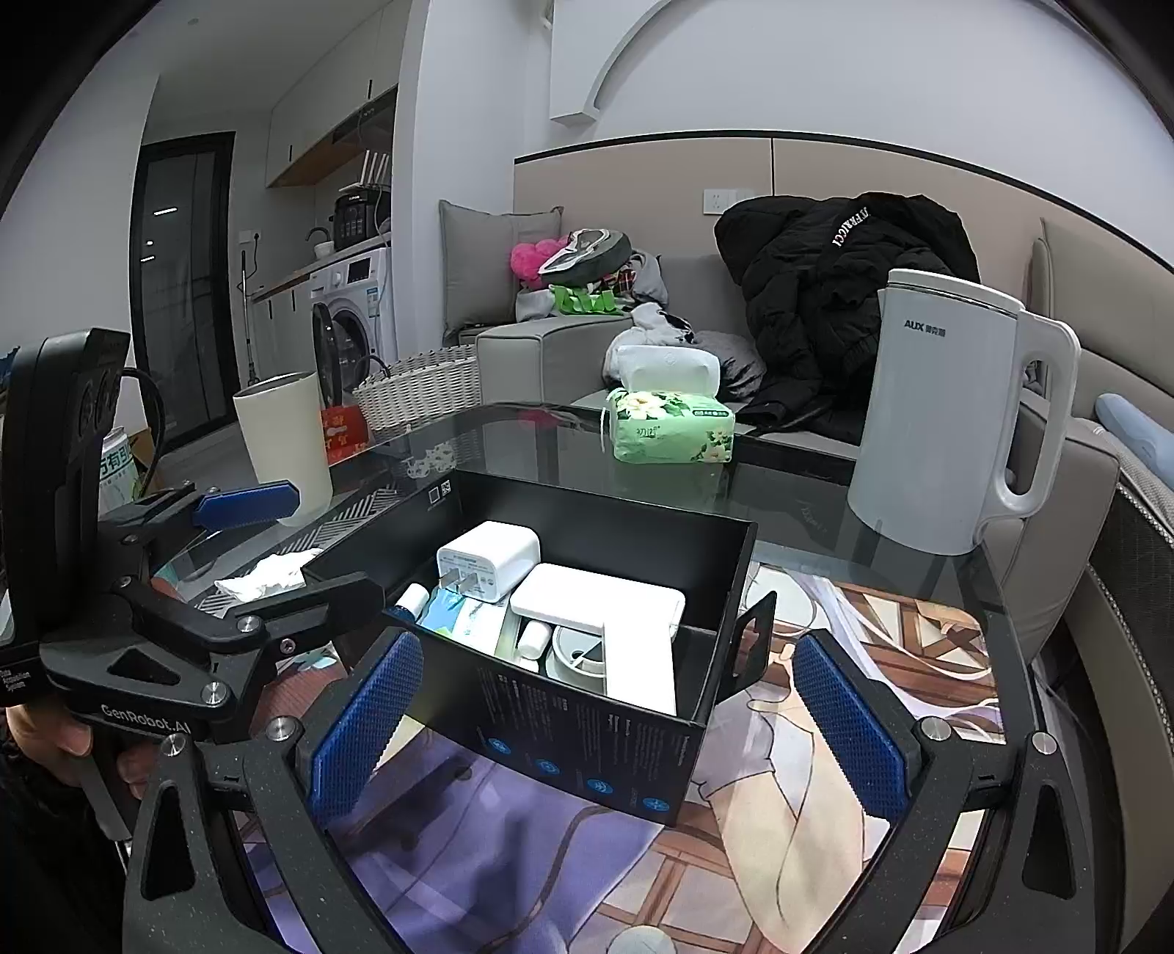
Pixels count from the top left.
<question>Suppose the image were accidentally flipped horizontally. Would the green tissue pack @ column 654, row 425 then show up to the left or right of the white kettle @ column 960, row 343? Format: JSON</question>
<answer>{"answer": "right"}</answer>
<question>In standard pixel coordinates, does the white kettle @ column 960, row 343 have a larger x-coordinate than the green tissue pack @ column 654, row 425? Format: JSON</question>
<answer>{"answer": "yes"}</answer>
